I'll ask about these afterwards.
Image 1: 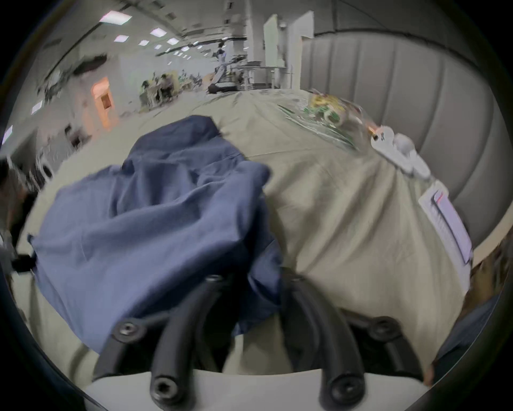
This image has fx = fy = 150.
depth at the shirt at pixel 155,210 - 120 mm
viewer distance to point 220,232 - 100 mm
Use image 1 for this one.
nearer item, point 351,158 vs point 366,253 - Point 366,253
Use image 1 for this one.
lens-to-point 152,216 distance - 118 mm
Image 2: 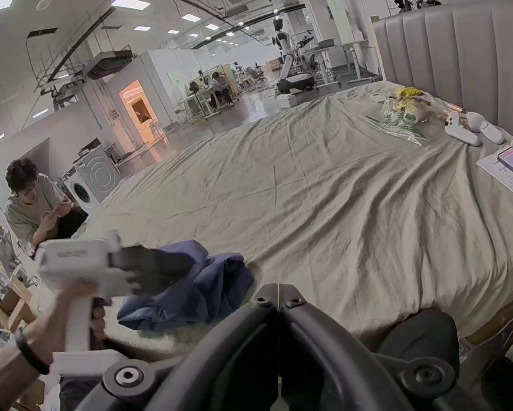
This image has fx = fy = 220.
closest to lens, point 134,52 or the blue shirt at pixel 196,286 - The blue shirt at pixel 196,286
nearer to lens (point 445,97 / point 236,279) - Point 236,279
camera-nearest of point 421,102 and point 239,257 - Point 239,257
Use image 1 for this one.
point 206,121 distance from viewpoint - 242 mm
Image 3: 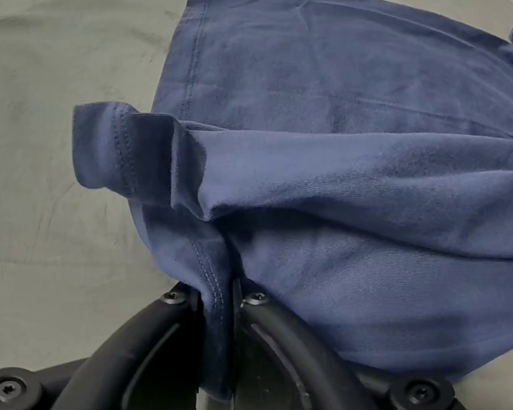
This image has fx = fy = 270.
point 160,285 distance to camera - 99 mm
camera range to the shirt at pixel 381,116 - 135 mm
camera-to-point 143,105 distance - 131 mm
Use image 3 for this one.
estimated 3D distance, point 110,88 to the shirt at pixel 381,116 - 158 mm
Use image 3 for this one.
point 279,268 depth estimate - 104 mm
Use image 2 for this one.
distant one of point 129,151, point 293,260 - Point 129,151
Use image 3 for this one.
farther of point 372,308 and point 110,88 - Point 110,88
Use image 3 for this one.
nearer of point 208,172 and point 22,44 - Point 208,172
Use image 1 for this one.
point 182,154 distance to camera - 196 mm
